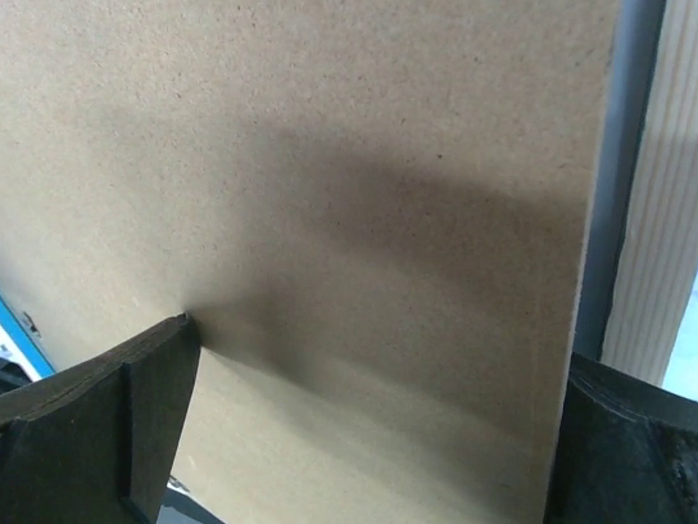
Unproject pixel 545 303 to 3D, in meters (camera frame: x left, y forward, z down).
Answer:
(-0.030, 0.077, 0.006)

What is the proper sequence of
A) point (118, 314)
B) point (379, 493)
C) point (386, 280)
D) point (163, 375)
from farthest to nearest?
point (118, 314) → point (379, 493) → point (163, 375) → point (386, 280)

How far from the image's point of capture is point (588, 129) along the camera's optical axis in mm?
60

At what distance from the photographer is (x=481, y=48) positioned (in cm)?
6.2

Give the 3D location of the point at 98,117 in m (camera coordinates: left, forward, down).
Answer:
(0.060, 0.122, -0.035)

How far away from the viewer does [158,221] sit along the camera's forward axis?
0.132m

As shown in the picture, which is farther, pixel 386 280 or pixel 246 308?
pixel 246 308

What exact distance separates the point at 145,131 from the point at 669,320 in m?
0.140

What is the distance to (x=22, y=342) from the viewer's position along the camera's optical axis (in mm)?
300

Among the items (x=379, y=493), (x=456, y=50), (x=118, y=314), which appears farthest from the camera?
(x=118, y=314)

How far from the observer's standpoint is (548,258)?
72 mm

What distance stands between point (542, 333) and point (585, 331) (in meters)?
0.074

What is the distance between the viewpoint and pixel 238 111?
3.64 inches

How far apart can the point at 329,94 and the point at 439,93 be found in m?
0.019

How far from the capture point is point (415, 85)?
0.070 metres

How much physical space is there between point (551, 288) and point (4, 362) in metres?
0.466

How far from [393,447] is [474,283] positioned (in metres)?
0.062

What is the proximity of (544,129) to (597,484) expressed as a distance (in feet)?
0.189

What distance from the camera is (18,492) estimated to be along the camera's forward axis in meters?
0.072

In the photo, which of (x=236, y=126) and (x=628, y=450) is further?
(x=236, y=126)

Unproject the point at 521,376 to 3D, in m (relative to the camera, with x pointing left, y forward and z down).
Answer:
(-0.030, 0.088, 0.020)

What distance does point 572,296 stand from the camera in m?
0.074
